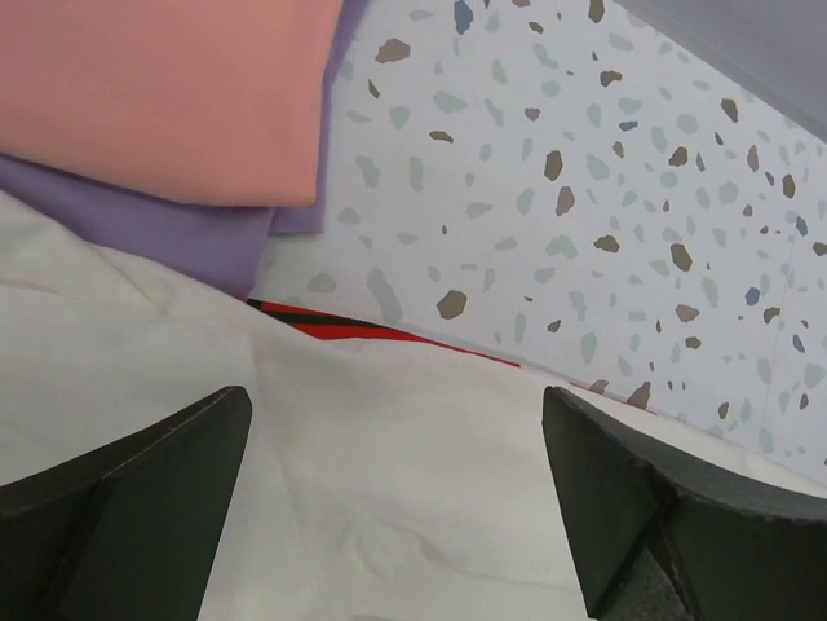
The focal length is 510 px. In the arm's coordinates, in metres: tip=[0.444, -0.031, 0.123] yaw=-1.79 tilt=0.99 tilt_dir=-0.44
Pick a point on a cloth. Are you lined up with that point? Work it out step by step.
Cloth: at (213, 245)
Where the gripper would land if lowered straight down: (332, 387)
Error right in the picture ≈ -0.057 m
Error up in the picture ≈ 0.062 m
Picture right, in the arm's axes = (cos(yaw), sin(yaw)) = (cos(-1.79), sin(-1.79)) = (-0.217, -0.976)
Picture up, in the arm's axes = (-sin(yaw), cos(yaw)) = (0.976, -0.217)
Move = error right × picture right + error up × picture up = -0.057 × (-0.217, -0.976) + 0.062 × (0.976, -0.217) = (0.073, 0.042) m
Target = tip + move = (0.444, -0.031) + (0.073, 0.042) = (0.517, 0.011) m
Distance to move = √(0.073² + 0.042²) = 0.084 m
Lined up (within 0.02 m)? 0.084 ≥ 0.02, so no
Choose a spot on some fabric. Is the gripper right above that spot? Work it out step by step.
Fabric: at (185, 100)
Where the gripper would land if lowered straight down: (332, 387)
Error right in the picture ≈ -0.069 m
Error up in the picture ≈ 0.112 m
Picture right, in the arm's axes = (cos(yaw), sin(yaw)) = (cos(-1.79), sin(-1.79)) = (-0.217, -0.976)
Picture up, in the arm's axes = (-sin(yaw), cos(yaw)) = (0.976, -0.217)
Move = error right × picture right + error up × picture up = -0.069 × (-0.217, -0.976) + 0.112 × (0.976, -0.217) = (0.124, 0.043) m
Target = tip + move = (0.444, -0.031) + (0.124, 0.043) = (0.568, 0.012) m
Distance to move = √(0.124² + 0.043²) = 0.131 m
Lined up (within 0.02 m)? 0.131 ≥ 0.02, so no
